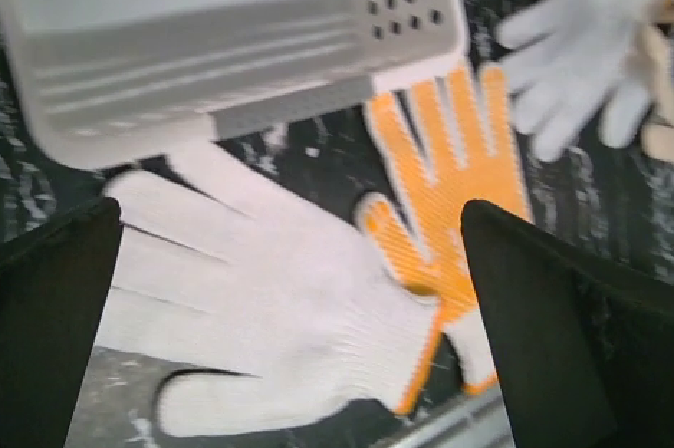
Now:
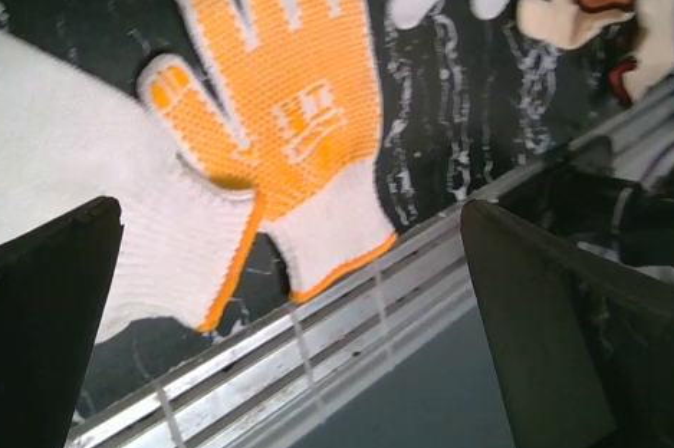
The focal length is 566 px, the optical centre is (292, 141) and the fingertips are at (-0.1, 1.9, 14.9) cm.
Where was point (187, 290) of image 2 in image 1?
[389, 378]
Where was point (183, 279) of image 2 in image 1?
[386, 368]
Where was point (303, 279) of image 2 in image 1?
[475, 373]
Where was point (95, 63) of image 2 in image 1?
[327, 202]
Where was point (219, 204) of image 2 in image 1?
[412, 307]
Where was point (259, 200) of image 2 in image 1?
[441, 304]
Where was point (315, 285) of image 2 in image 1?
[484, 379]
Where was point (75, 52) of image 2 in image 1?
[316, 194]
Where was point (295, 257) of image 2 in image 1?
[467, 354]
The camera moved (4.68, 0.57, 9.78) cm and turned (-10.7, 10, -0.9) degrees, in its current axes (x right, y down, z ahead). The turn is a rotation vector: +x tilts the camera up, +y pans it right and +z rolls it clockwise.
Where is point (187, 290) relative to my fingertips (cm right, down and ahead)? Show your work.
Match in image 1: (389, 378)
Lens distortion: small
With the camera's turn undone = (389, 378) rotated by (10.7, -10, 0.9) degrees = (284, 260)
Disparity in x = 284 − 187 = 97 px
Pixels from centre = 284 − 292 = -8 px
Depth = (focal length × move right − pixels from centre × move ahead) ÷ disparity = (566 × 4.68 − (-8) × 9.78) ÷ 97 = (2648.88 − (-78.24)) ÷ 97 = 2727.12 ÷ 97 = 28.1 cm
Right of the camera = (x − centre x) × depth ÷ focal length = (187 − 292) × 28.1 ÷ 566 = -5.2 cm
Down from the camera = (y − centre y) × depth ÷ focal length = (290 − 141) × 28.1 ÷ 566 = 7.4 cm
Offset = (right, down, depth) − fingertips = (-5.2, 7.4, 28.1) − (-0.1, 1.9, 14.9) = (-5.1, 5.5, 13.2) cm
Between the fingers? no
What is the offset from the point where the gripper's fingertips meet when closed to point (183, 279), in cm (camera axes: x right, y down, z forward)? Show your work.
Match in image 1: (386, 368)
Lens distortion: small
With the camera's turn undone = (386, 368) rotated by (10.7, -10, 0.9) degrees = (281, 251)
Disparity in x = 281 − 183 = 98 px
Pixels from centre = 281 − 292 = -11 px
Depth = (focal length × move right − pixels from centre × move ahead) ÷ disparity = (566 × 4.68 − (-11) × 9.78) ÷ 98 = (2648.88 − (-107.58)) ÷ 98 = 2756.46 ÷ 98 = 28.1 cm
Right of the camera = (x − centre x) × depth ÷ focal length = (183 − 292) × 28.1 ÷ 566 = -5.4 cm
Down from the camera = (y − centre y) × depth ÷ focal length = (279 − 141) × 28.1 ÷ 566 = 6.9 cm
Offset = (right, down, depth) − fingertips = (-5.4, 6.9, 28.1) − (-0.1, 1.9, 14.9) = (-5.3, 5.0, 13.2) cm
Between the fingers? no
